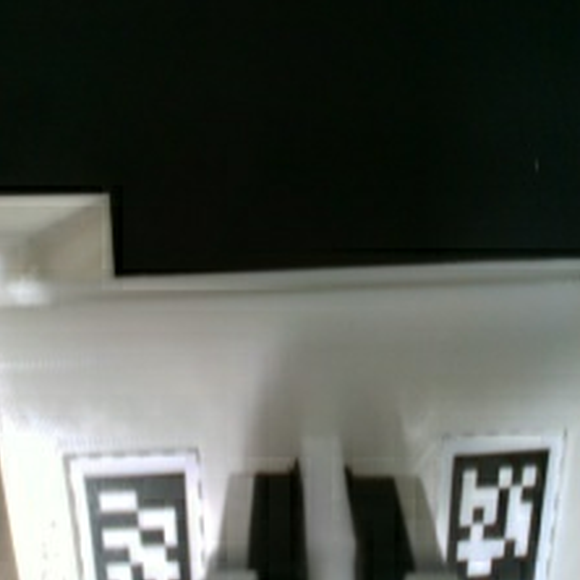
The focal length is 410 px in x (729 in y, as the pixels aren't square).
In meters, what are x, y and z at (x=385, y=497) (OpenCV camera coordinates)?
(0.018, 0.022, 0.079)

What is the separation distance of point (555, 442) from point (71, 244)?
0.114 m

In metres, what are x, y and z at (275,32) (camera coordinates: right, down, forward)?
(-0.005, -0.046, 0.131)

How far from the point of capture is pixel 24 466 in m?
0.086

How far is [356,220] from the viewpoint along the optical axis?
0.141m

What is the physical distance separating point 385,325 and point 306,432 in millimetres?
20

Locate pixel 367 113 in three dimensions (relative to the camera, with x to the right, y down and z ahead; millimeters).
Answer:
(26, -33, 136)

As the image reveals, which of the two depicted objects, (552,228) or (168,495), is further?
(552,228)

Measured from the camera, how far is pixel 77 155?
0.436 ft

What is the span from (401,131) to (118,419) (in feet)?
0.329

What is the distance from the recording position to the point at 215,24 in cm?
13.0

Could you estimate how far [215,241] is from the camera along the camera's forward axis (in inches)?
5.48

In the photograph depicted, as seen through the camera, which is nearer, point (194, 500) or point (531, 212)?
point (194, 500)

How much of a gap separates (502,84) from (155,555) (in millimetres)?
132

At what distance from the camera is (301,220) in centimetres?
14.0

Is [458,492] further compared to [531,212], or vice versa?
[531,212]

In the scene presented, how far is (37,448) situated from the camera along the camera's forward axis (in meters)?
0.085

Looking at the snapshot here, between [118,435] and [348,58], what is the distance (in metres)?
0.094

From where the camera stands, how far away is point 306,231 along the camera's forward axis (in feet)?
0.461

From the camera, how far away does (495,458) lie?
0.291 feet

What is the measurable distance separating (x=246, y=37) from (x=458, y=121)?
0.236 feet
